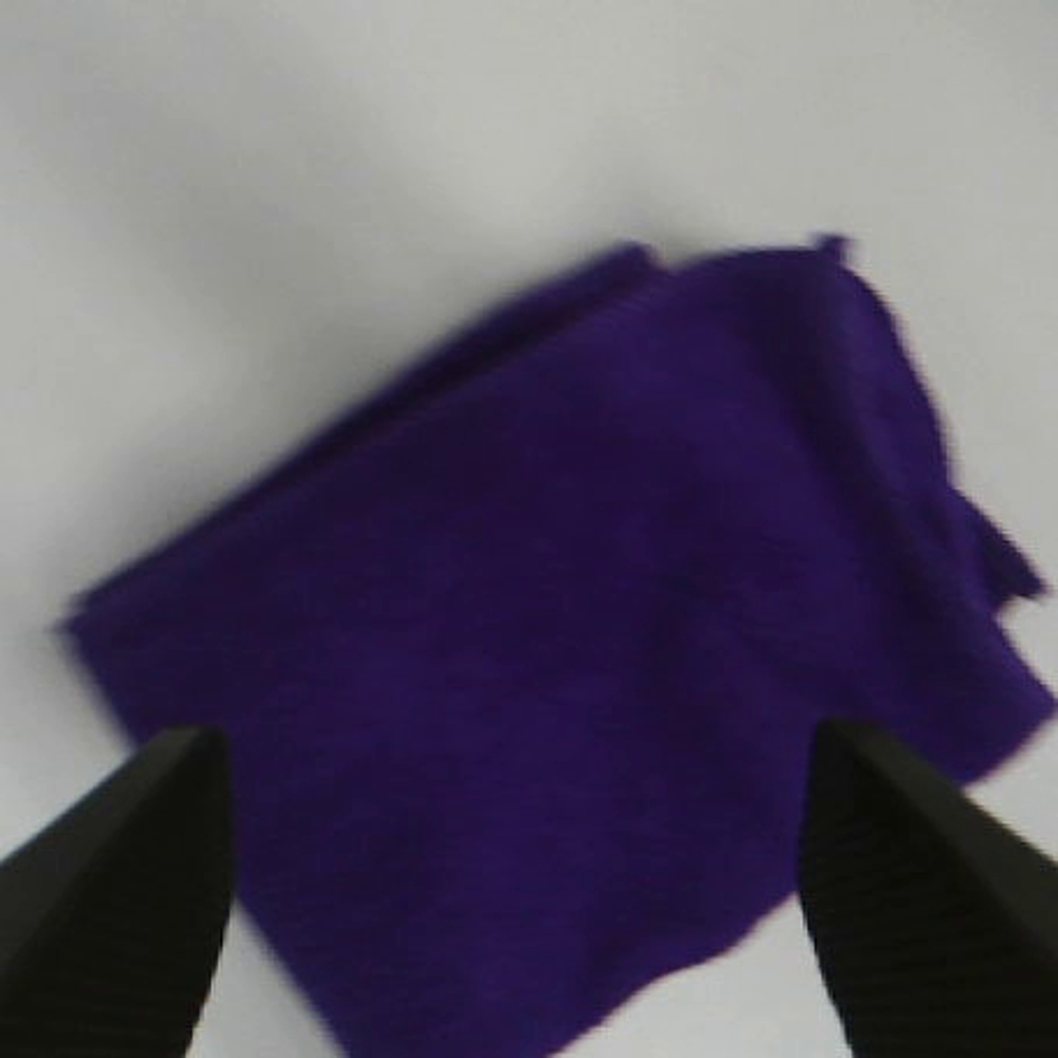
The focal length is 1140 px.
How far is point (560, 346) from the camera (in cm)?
24.0
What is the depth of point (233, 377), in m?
0.23
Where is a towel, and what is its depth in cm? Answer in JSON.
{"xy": [564, 697], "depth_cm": 24.2}
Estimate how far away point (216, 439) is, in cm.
23.0
